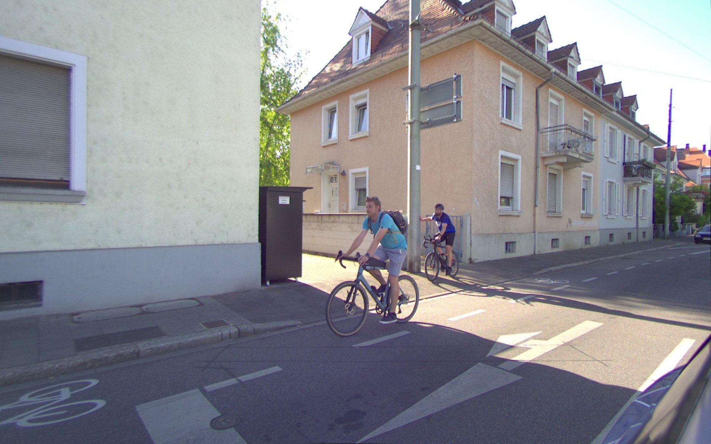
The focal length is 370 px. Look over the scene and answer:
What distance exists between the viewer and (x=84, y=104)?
541cm

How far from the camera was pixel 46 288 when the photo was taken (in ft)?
16.8

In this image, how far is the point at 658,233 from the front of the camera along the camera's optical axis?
1181 inches

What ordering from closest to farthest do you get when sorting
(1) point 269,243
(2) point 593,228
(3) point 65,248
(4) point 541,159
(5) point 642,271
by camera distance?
(3) point 65,248
(1) point 269,243
(5) point 642,271
(4) point 541,159
(2) point 593,228

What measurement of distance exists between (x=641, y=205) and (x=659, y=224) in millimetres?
8826

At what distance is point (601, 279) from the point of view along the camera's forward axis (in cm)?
952

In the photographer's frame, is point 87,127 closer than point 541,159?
Yes

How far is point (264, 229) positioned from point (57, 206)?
3.31 m

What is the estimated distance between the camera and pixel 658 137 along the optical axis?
2700cm

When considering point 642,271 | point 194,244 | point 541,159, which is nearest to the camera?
point 194,244

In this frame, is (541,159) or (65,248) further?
(541,159)

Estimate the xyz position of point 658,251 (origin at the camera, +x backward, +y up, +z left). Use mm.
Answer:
(-18023, -1585, -15085)

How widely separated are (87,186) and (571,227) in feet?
61.9

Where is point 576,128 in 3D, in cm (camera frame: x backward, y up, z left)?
(-1779, 415, -1090)

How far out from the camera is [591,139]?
64.6 ft

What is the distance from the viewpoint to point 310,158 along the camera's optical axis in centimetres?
1945

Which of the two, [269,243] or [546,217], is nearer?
[269,243]

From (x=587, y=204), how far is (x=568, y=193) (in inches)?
136

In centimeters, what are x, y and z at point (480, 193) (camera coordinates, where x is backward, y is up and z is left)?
(-1237, 79, -435)

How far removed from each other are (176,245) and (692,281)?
11992mm

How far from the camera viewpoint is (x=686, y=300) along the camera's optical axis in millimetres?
6986

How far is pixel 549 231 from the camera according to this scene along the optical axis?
15859mm

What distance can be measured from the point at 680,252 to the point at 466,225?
1335 cm
